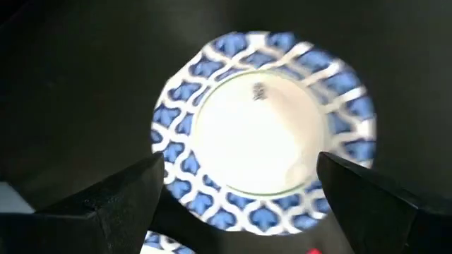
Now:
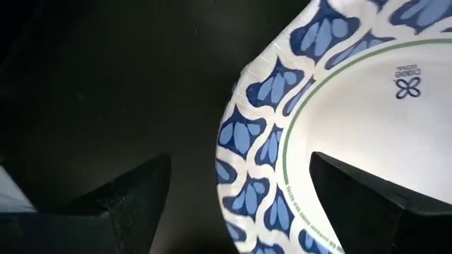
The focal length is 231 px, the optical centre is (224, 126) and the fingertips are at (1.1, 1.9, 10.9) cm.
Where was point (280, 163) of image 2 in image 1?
[192, 134]
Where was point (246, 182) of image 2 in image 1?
[169, 143]
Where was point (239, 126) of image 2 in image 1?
[163, 111]
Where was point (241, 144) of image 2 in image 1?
[165, 121]
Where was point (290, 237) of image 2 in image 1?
[196, 177]
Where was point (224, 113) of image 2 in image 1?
[156, 103]
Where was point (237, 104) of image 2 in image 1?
[163, 99]
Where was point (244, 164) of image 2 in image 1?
[167, 133]
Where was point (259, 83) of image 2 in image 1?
[174, 89]
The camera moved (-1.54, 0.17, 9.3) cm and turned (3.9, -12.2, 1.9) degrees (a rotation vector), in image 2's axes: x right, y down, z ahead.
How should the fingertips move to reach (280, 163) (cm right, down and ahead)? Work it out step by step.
In image 1: (192, 134)
Lens distortion: small
Without the rotation = (192, 134) rotated by (-3.9, 12.2, -1.9) degrees = (242, 150)
Disparity in x = 242 - 280 = -38 px
Pixels from centre = 242 - 224 = 18 px
Depth = (focal length * move right - pixels from centre * move ahead) / disparity = (231 * (-1.54) - 18 * 9.3) / (-38) = (-355.74 - 167.4) / (-38) = -523.14 / (-38) = 13.8 cm
Right of the camera = (x - centre x) * depth / focal length = (280 - 224) * 13.8 / 231 = 3.3 cm
Down from the camera = (y - centre y) * depth / focal length = (163 - 126) * 13.8 / 231 = 2.2 cm
Offset = (right, down, depth) - fingertips = (3.3, 2.2, 13.8) - (1.1, 1.9, 10.9) = (2.2, 0.3, 2.9) cm
Between the fingers? no
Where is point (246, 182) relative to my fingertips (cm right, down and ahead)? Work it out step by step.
In image 1: (169, 143)
Lens distortion: small
Without the rotation = (169, 143) rotated by (-3.9, 12.2, -1.9) degrees = (220, 159)
Disparity in x = 220 - 246 = -26 px
Pixels from centre = 220 - 224 = -4 px
Depth = (focal length * move right - pixels from centre * move ahead) / disparity = (231 * (-1.54) - (-4) * 9.3) / (-26) = (-355.74 - (-37.2)) / (-26) = -318.54 / (-26) = 12.3 cm
Right of the camera = (x - centre x) * depth / focal length = (246 - 224) * 12.3 / 231 = 1.2 cm
Down from the camera = (y - centre y) * depth / focal length = (182 - 126) * 12.3 / 231 = 3.0 cm
Offset = (right, down, depth) - fingertips = (1.2, 3.0, 12.3) - (1.1, 1.9, 10.9) = (0.1, 1.1, 1.4) cm
Between the fingers? maybe
